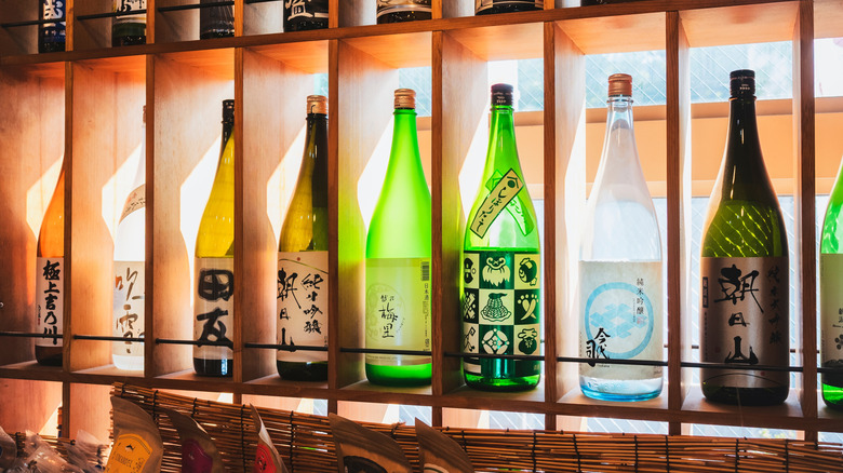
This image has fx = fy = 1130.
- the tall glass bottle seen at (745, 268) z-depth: 1.31 m
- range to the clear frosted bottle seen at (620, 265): 1.37 m
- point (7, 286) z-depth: 1.68 m
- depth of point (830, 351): 1.30 m
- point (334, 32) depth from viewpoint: 1.44 m
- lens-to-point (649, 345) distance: 1.35 m
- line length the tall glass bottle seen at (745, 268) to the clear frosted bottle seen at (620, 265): 0.15 m
